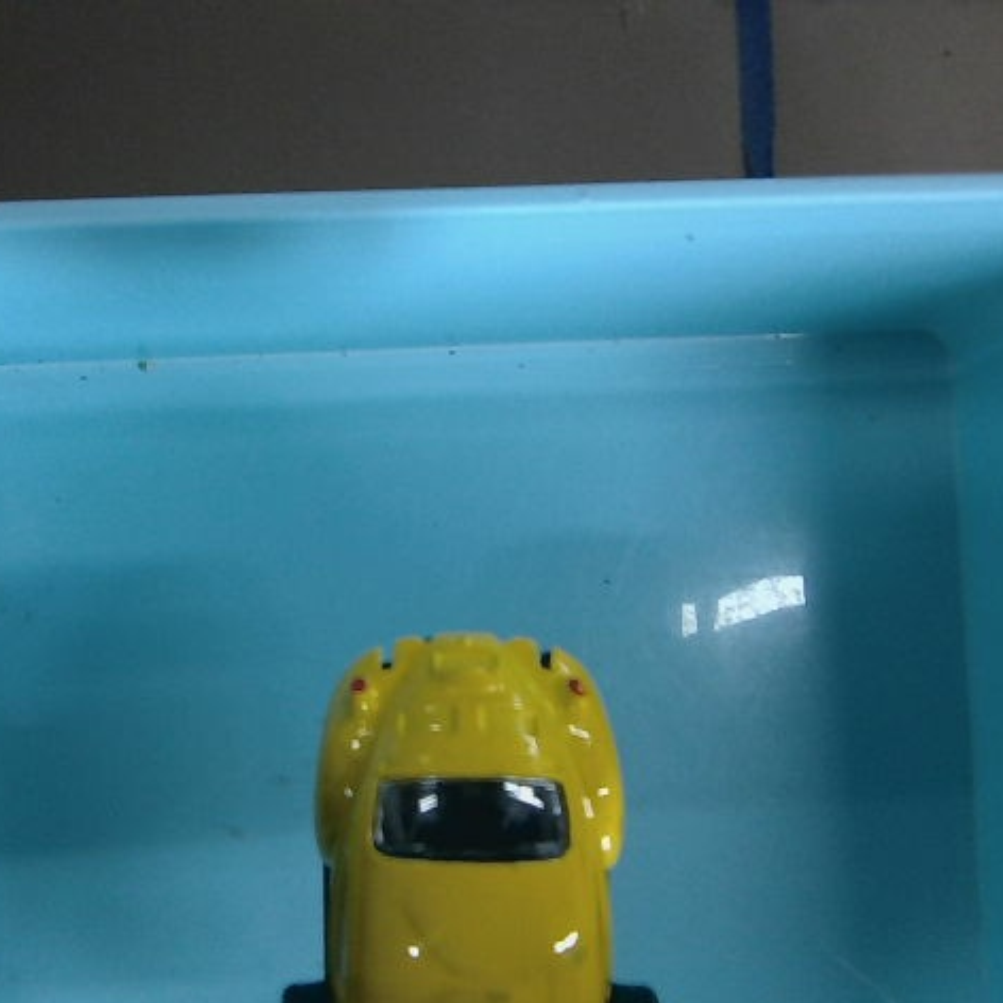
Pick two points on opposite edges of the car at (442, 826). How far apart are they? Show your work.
Actual size ≈ 4.3 cm
Endpoints: (317, 826), (623, 826)
Apparent size = 623 - 317 = 306 px
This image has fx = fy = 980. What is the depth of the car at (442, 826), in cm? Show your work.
Distance from the camera = focal length · actual size / apparent size = 980 · 4.3 / 306 = 13.8 cm
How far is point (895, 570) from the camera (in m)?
0.277
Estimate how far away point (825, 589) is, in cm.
27.6
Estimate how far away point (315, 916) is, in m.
0.266
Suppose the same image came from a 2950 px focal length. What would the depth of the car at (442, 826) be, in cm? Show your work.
Distance from the camera = focal length · actual size / apparent size = 2950 · 4.3 / 306 = 41.5 cm
